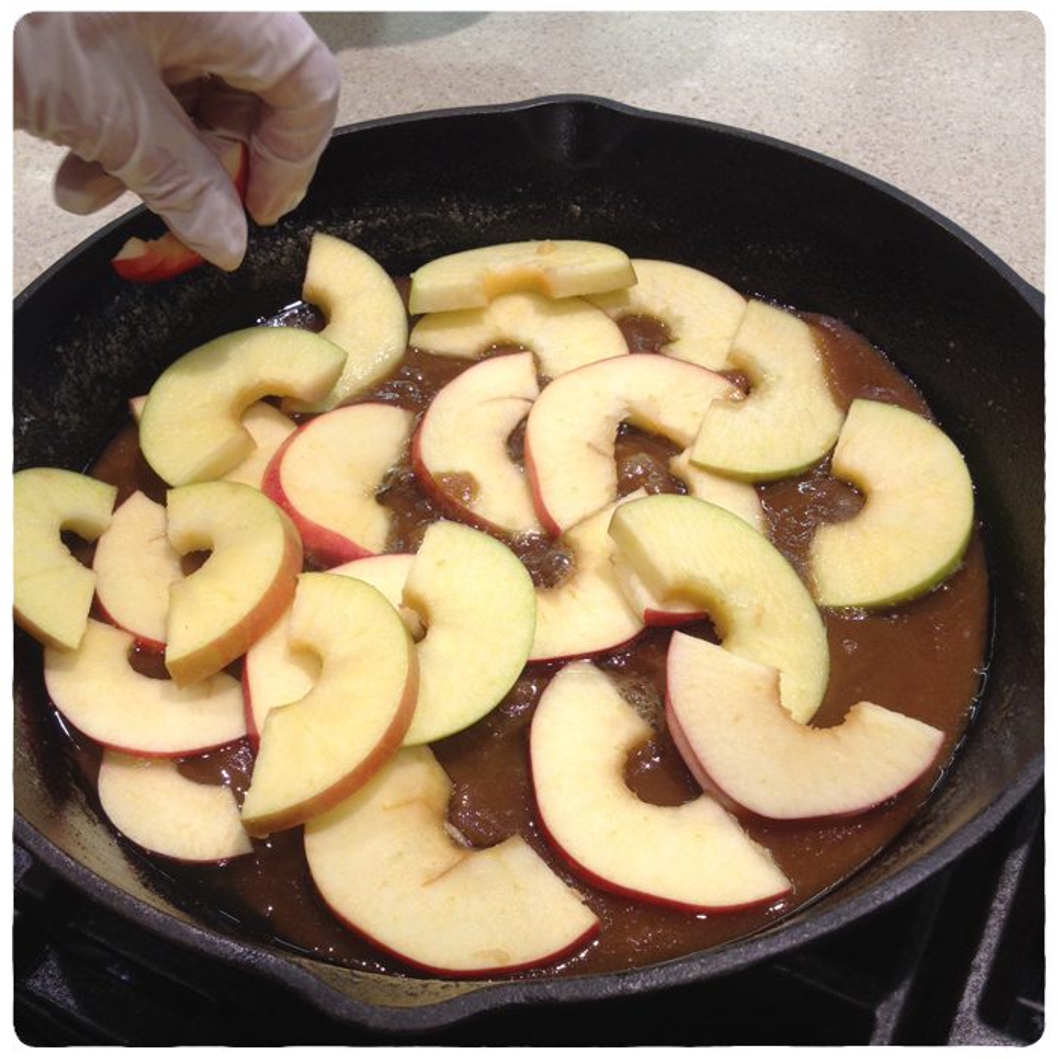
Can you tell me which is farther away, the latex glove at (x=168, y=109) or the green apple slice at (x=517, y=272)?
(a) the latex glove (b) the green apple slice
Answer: (b)
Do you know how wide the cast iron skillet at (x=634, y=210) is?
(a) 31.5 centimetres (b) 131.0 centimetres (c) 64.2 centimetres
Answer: (a)
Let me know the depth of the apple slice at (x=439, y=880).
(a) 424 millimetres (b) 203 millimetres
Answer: (a)
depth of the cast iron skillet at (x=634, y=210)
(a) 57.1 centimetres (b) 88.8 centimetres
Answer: (a)
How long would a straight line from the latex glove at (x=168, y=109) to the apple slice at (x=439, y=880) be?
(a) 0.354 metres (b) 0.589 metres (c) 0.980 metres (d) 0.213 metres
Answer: (d)
